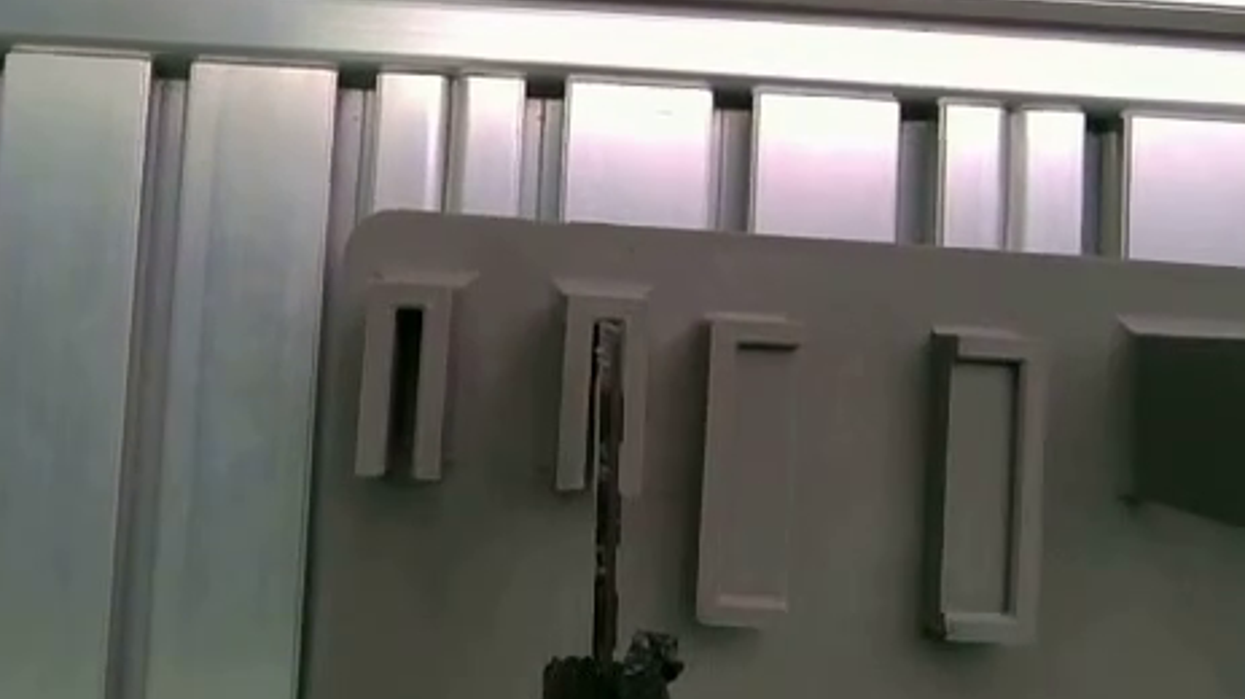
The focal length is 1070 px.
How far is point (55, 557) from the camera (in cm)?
21.6
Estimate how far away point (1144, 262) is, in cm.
21.7
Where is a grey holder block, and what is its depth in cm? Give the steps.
Location: (990, 375)
Edges: (981, 640), (989, 331)
Span in pixels = √((989 − 981)² + (640 − 331)²) = 309 px
True span ≈ 5.8 cm
Depth = focal length × true span ÷ span in pixels = 1070 × 5.8 ÷ 309 = 20.1 cm
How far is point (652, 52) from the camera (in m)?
0.222
